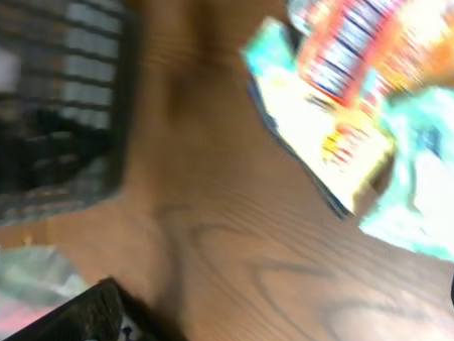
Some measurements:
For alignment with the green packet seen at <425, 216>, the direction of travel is right.
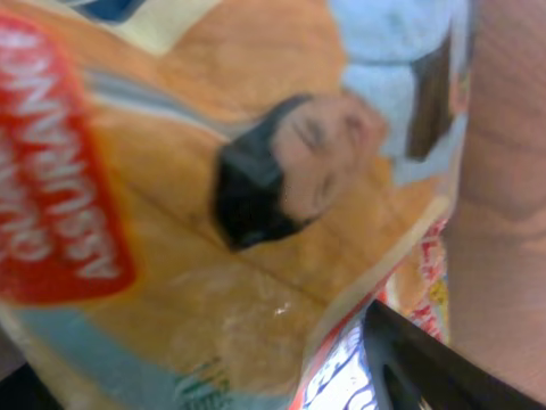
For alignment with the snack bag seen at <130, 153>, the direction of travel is left.
